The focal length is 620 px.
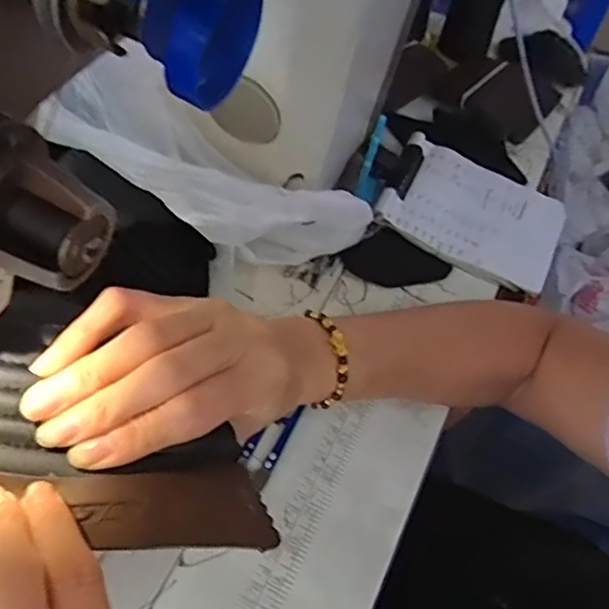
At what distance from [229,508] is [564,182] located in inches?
32.40

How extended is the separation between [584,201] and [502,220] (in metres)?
0.47

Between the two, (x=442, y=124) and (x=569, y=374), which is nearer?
(x=569, y=374)

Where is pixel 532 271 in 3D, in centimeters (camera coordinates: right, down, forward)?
(17.9, -2.5, 48.8)

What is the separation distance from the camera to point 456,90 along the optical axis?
23.42 inches

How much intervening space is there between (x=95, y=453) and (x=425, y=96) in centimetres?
49.1

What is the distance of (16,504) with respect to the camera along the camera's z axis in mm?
198

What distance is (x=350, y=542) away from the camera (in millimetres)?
384

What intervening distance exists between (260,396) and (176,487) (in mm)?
45

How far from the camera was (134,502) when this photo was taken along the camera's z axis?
216mm

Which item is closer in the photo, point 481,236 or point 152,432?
point 152,432

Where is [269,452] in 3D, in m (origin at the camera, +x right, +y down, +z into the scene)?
(-0.023, 0.096, 0.404)

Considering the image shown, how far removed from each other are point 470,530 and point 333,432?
17.0 centimetres

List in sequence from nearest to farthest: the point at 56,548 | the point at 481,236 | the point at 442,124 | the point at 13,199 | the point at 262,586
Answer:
the point at 13,199
the point at 56,548
the point at 262,586
the point at 481,236
the point at 442,124

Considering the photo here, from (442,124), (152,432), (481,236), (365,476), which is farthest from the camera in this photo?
(442,124)

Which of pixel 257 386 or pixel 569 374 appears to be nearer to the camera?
pixel 257 386

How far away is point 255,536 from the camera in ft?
0.71

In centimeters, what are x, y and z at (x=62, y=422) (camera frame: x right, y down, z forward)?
(-8.5, 4.2, 21.9)

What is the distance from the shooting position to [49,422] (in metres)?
0.22

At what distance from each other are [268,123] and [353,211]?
8.2cm

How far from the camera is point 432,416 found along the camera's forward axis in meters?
0.42

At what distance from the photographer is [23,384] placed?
22.7 centimetres

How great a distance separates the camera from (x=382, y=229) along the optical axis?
20.00 inches
